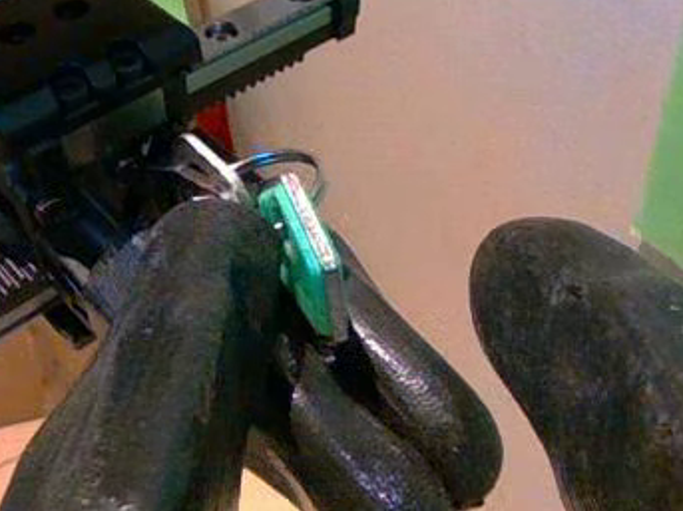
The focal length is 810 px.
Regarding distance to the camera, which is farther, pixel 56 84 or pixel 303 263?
pixel 56 84

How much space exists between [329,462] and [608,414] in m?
0.038

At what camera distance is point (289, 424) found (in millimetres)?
102

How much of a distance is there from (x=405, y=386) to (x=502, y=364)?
0.016 meters

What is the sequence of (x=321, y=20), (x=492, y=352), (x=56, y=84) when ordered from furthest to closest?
1. (x=321, y=20)
2. (x=56, y=84)
3. (x=492, y=352)

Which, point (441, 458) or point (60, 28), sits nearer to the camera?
point (441, 458)

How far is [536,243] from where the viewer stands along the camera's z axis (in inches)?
3.48

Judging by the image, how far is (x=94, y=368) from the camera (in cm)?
7.0

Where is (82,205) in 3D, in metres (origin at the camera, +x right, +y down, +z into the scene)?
(-0.045, -0.009, 0.139)

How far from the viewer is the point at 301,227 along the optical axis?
0.107m

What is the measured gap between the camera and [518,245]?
0.090 metres

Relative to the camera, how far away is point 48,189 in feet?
0.447

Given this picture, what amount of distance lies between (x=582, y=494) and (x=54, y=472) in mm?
49

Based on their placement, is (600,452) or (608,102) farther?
(608,102)

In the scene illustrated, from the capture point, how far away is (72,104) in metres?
0.129

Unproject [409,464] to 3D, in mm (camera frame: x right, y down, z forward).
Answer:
(8, 26, 102)

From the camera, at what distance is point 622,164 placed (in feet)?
1.320

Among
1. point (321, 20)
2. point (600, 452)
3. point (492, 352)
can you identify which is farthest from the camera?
point (321, 20)

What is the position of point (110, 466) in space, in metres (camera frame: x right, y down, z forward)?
(-0.017, 0.016, 0.060)

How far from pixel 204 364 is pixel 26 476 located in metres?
0.016

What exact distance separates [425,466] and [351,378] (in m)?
0.014

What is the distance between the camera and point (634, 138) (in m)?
0.387

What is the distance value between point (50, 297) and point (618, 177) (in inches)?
12.88
